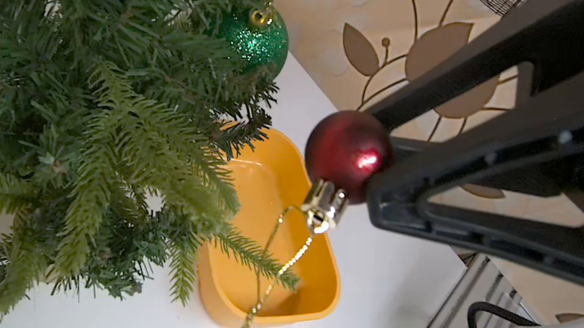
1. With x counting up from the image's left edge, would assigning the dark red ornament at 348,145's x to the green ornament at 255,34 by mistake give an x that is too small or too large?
too large
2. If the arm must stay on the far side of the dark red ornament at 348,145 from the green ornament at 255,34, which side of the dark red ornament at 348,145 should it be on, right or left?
right
